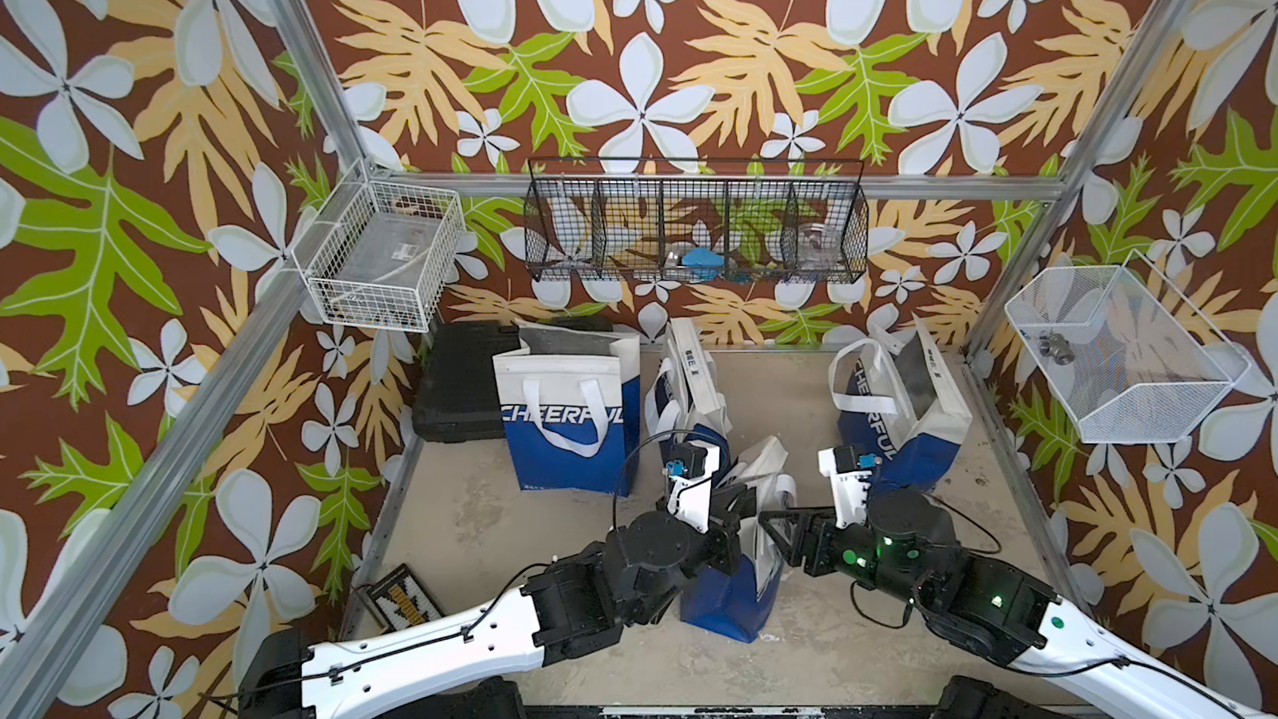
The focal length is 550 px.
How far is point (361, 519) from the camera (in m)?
0.96
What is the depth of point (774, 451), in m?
0.76
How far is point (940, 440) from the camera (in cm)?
85.7
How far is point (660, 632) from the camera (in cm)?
85.1
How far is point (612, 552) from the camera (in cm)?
47.8
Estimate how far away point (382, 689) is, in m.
0.43
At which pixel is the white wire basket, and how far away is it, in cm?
(381, 266), 85.8 cm
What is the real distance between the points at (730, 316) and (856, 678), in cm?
72.9
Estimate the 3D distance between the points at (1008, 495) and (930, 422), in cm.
30.7
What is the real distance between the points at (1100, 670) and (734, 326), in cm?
89.8
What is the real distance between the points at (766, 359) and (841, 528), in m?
0.66
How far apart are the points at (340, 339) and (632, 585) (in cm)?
69.9
